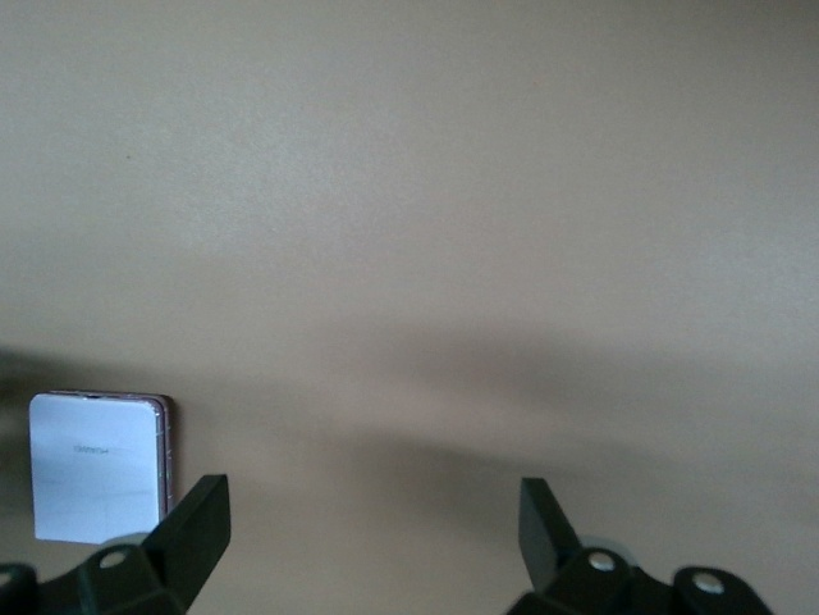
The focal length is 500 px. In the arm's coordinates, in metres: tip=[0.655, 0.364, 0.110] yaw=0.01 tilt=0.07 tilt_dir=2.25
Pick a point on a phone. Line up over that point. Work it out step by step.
Phone: pixel (100, 445)
Going straight down, the gripper lands at: (400, 404)
Error right in the image: about -0.163 m
Error up in the image: about -0.019 m
Image right, in the arm's axes = (cos(yaw), sin(yaw)) = (cos(0.01), sin(0.01)) = (1.000, 0.010)
Image up, in the arm's axes = (-sin(yaw), cos(yaw)) = (-0.010, 1.000)
Move = error right * image right + error up * image up = -0.163 * (1.000, 0.010) + (-0.019) * (-0.010, 1.000) = (-0.163, -0.021) m
Goal = tip + move = (0.655, 0.364) + (-0.163, -0.021) = (0.492, 0.343) m
Distance to move = sqrt((-0.163)^2 + (-0.021)^2) = 0.164 m
Lined up before the move (within 0.02 m)? 0.164 >= 0.02, so no
